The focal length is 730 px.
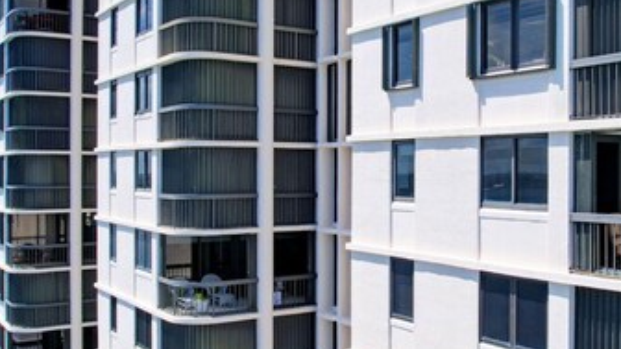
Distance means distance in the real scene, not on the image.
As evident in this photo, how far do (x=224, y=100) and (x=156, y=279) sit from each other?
498 centimetres

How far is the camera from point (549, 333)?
10.3 metres

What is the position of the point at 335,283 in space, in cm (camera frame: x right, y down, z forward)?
(67, 285, 1915)

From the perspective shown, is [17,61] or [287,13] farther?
[17,61]

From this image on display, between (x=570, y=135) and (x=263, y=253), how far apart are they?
1032 cm

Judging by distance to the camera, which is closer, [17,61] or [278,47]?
[278,47]

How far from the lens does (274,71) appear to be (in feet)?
62.7

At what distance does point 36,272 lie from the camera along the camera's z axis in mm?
27904

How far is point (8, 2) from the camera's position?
28776 mm

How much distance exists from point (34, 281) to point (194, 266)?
34.9 ft

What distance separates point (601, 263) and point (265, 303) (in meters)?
10.5

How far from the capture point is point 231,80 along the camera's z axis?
18674mm

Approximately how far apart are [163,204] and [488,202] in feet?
32.7

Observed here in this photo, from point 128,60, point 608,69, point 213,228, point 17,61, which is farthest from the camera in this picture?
point 17,61

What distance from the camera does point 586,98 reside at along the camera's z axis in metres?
9.86

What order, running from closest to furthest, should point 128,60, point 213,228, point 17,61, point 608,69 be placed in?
point 608,69, point 213,228, point 128,60, point 17,61

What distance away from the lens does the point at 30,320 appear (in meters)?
27.8

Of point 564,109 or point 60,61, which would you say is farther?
point 60,61

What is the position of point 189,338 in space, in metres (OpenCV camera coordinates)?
(-2.92, 4.04, 18.45)

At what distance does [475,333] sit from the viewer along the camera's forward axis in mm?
11668

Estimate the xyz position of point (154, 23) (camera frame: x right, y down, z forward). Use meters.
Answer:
(-4.08, -4.01, 20.04)

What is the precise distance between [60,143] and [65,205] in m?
2.34

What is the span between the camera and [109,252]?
925 inches
